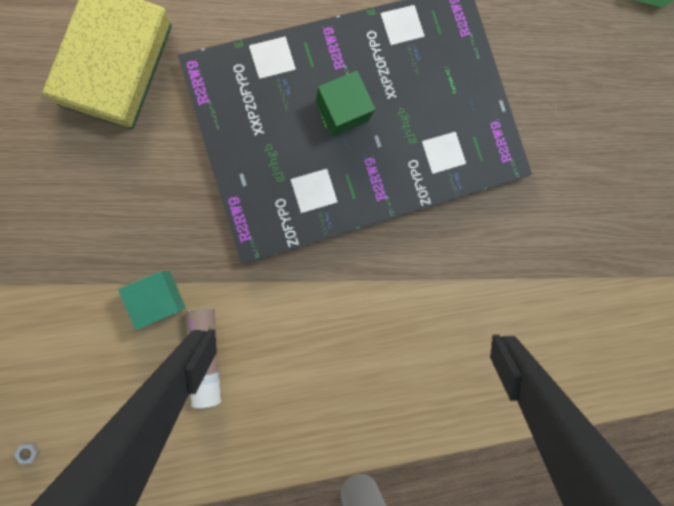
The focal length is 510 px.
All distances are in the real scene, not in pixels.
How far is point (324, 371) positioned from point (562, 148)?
0.28 m

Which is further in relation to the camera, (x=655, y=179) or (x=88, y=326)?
(x=655, y=179)

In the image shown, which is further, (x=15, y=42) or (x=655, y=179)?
(x=655, y=179)

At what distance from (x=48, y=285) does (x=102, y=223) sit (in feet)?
0.20

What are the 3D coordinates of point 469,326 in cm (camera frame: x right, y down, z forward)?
(11.0, 6.0, 42.0)

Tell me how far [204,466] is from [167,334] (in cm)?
10.4

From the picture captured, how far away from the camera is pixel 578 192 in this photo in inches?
17.08

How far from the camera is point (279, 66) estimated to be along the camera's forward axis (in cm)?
39.4

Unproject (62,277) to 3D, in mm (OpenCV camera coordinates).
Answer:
(-206, 18, 386)

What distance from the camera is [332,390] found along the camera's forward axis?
16.01 inches

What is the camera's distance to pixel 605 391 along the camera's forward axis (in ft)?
1.42

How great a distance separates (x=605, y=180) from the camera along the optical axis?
0.44 meters

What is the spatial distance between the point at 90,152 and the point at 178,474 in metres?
0.25

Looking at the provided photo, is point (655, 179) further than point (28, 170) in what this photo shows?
Yes

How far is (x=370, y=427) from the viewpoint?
0.41m

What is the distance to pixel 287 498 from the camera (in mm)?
1209

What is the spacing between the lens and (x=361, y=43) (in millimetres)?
402
